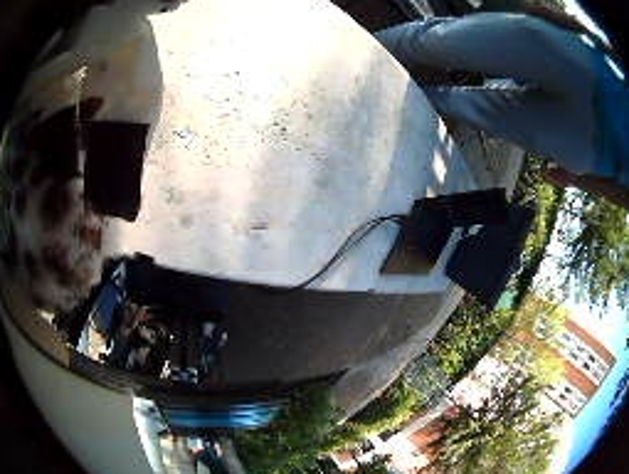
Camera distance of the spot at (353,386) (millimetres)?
Roughly 2465 millimetres
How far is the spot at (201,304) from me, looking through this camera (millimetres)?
Roughly 512 millimetres
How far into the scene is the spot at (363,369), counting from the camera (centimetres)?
Roughly 221.5 centimetres
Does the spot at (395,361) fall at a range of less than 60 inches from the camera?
Nope
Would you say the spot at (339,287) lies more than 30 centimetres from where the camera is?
Yep
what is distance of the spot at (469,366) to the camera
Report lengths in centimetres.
Roughly 279.1 centimetres
